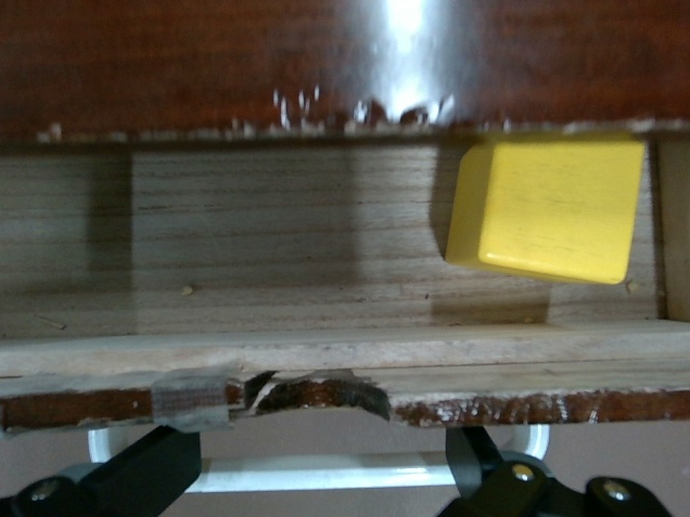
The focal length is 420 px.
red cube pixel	not visible
pixel of the drawer	(269,247)
the spot at pixel (603,379) depth estimate (cm)	11
the spot at pixel (297,373) depth value (cm)	11
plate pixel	plate not found
